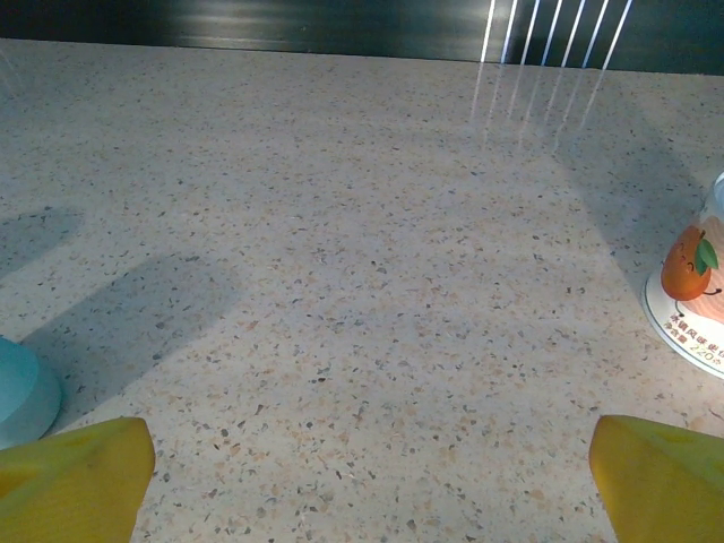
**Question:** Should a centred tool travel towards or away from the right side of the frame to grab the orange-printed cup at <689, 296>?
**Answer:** towards

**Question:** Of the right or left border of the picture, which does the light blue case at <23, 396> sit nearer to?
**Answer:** left

